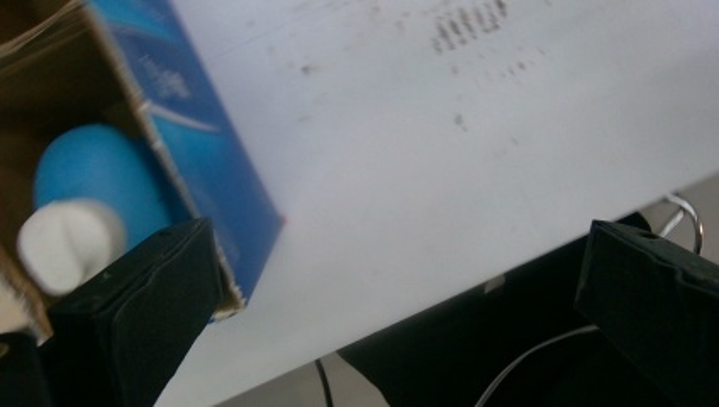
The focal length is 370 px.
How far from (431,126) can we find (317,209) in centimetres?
13.0

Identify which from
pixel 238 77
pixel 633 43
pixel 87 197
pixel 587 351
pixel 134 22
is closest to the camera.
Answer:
pixel 87 197

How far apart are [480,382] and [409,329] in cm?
12.3

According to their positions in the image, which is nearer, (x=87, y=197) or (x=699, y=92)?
(x=87, y=197)

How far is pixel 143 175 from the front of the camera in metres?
0.173

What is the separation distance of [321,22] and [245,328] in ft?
0.955

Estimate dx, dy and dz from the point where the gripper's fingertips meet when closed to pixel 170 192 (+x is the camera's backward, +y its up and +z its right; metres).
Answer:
(-0.070, 0.013, -0.104)

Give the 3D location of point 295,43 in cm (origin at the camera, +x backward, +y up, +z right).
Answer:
(-31.3, 13.7, -5.5)

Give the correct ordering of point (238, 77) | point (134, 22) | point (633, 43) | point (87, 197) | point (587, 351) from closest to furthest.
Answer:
1. point (87, 197)
2. point (134, 22)
3. point (238, 77)
4. point (633, 43)
5. point (587, 351)

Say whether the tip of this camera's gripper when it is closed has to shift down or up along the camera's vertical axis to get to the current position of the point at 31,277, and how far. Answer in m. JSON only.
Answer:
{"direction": "down", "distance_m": 0.029}

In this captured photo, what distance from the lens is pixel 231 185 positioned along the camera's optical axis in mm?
242

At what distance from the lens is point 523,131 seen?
0.350m

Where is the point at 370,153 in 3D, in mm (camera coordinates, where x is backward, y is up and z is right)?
(-339, 46, 10)

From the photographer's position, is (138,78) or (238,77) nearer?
(138,78)

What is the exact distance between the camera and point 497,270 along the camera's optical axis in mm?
376

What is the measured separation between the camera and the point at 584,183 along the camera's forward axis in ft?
1.204

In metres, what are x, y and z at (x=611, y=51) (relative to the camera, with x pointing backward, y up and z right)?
(-0.343, 0.143, 0.236)

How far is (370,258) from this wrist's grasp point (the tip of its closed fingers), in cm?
24.9

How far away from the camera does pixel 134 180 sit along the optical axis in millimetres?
169

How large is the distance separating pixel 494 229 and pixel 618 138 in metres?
0.152

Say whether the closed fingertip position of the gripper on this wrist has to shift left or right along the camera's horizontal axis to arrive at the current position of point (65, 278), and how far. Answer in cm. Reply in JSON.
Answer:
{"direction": "left", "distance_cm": 11.8}

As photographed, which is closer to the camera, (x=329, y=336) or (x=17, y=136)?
(x=17, y=136)

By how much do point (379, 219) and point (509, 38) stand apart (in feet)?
0.667

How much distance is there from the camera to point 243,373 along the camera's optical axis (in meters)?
0.369

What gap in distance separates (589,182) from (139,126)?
1.392ft

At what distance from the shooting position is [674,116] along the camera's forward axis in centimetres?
36.2

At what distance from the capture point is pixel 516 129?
0.349 meters
